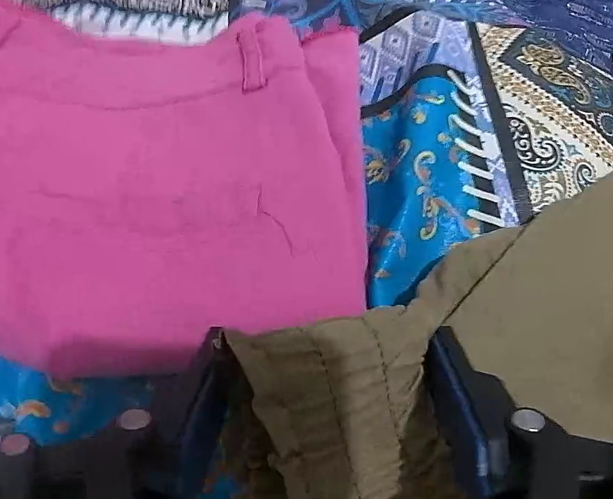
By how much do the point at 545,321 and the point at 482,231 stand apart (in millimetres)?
39

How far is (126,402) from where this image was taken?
139 millimetres

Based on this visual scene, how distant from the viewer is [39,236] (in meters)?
0.140

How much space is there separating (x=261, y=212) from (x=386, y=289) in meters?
0.049

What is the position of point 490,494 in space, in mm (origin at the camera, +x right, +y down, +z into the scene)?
(30, 42, 59)

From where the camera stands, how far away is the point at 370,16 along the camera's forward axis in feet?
0.617

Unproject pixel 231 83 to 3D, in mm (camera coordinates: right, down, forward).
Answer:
(-33, -71, 172)

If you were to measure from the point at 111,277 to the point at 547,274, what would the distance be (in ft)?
0.495

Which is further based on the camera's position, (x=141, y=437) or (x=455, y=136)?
(x=455, y=136)

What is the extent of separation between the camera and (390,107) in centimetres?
15.9

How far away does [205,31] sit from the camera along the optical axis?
0.231 metres

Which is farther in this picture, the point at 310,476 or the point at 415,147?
the point at 415,147

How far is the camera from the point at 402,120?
15.4 centimetres

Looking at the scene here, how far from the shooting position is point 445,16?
172mm

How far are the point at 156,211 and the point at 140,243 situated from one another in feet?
0.045

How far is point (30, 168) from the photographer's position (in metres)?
0.147

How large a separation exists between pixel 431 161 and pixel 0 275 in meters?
0.167

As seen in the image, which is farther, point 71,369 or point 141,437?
point 71,369

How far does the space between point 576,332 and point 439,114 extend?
0.311ft

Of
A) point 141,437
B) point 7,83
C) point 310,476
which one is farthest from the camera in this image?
point 7,83

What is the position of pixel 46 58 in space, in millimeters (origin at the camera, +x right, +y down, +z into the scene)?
(-132, -93, 170)

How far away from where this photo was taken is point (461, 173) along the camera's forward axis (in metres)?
0.147

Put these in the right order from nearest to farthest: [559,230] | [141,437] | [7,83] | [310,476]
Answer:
[141,437] → [310,476] → [559,230] → [7,83]
